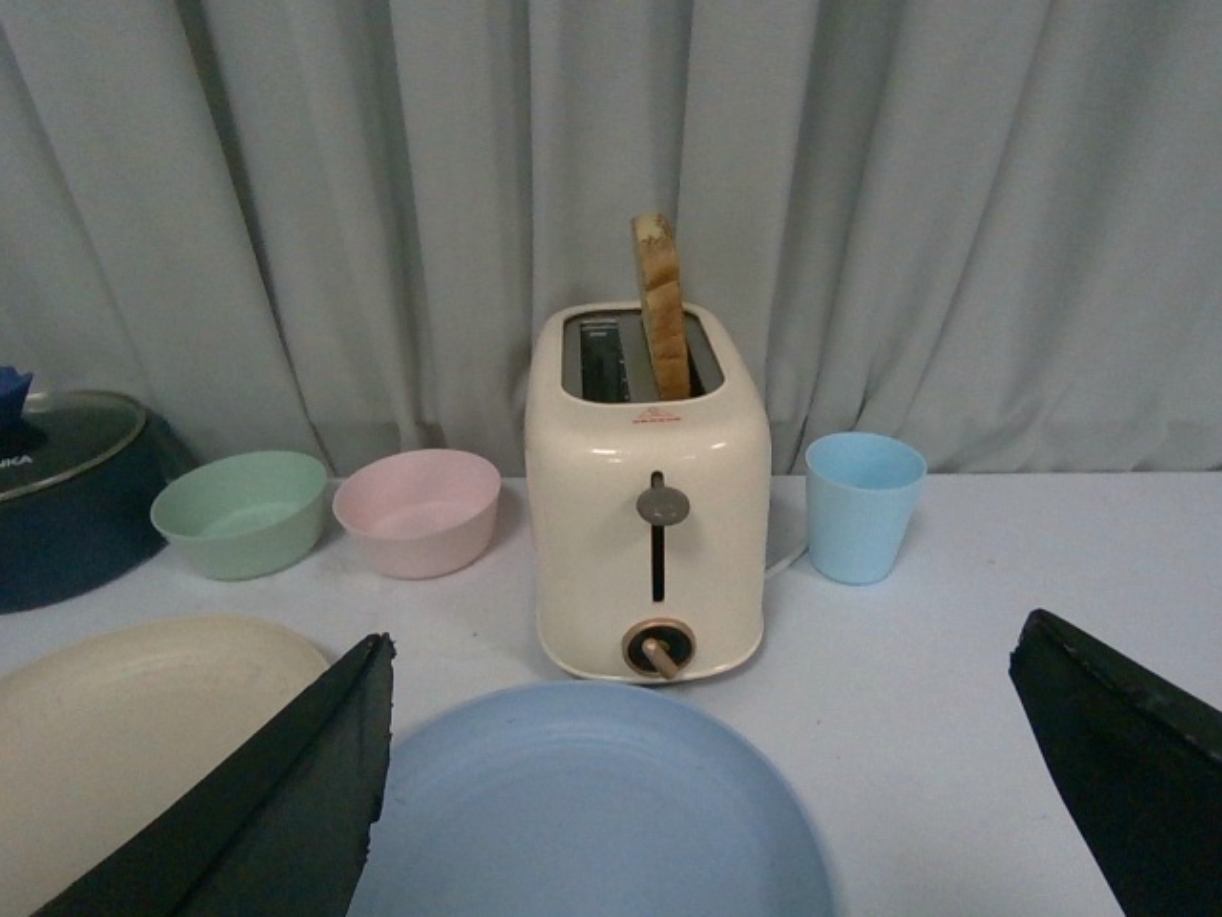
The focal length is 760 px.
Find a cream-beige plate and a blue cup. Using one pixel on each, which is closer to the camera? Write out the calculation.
Cream-beige plate: pixel (117, 721), depth ≈ 41.9 cm
Blue cup: pixel (850, 533), depth ≈ 49.2 cm
Compare the depths: 41.9 < 49.2
Closer to the camera: cream-beige plate
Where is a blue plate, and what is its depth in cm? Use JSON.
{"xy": [562, 797], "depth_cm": 36.9}
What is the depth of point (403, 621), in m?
0.494
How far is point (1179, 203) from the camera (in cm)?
50.0
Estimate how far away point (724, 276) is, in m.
0.519
